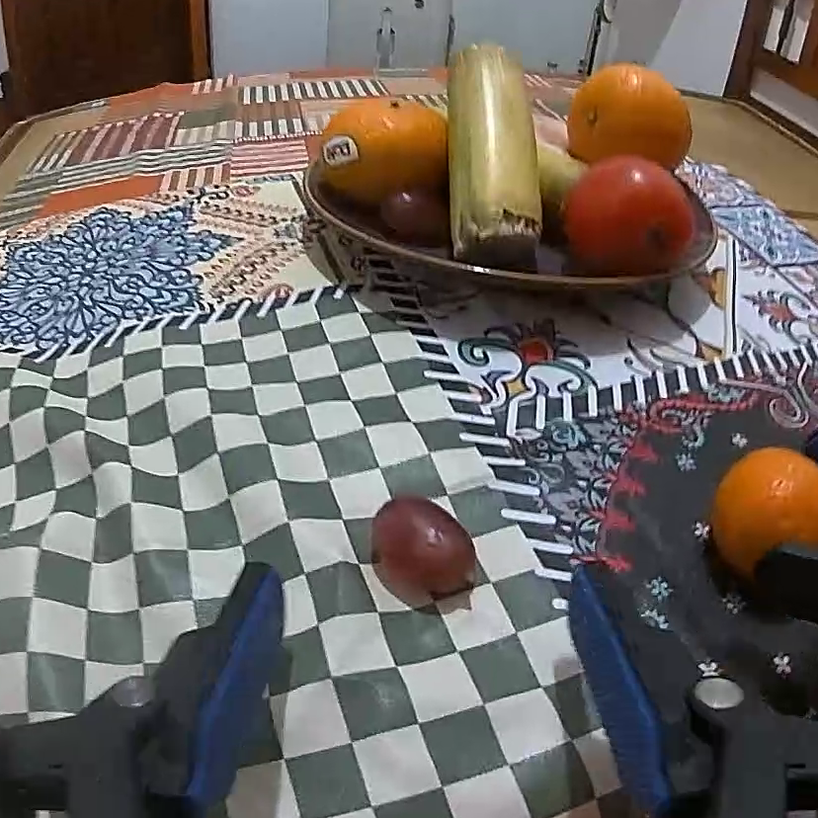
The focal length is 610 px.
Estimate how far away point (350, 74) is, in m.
1.142
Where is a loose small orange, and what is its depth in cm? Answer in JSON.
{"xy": [775, 512], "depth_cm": 13.1}
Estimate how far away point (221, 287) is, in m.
0.236
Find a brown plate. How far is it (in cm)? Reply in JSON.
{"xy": [691, 258], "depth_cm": 22.8}
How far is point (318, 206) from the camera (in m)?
0.235
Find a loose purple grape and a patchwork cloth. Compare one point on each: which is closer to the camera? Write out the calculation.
Loose purple grape: pixel (424, 546), depth ≈ 13.7 cm
Patchwork cloth: pixel (83, 416), depth ≈ 17.4 cm
Compare the depths: 13.7 < 17.4
Closer to the camera: loose purple grape
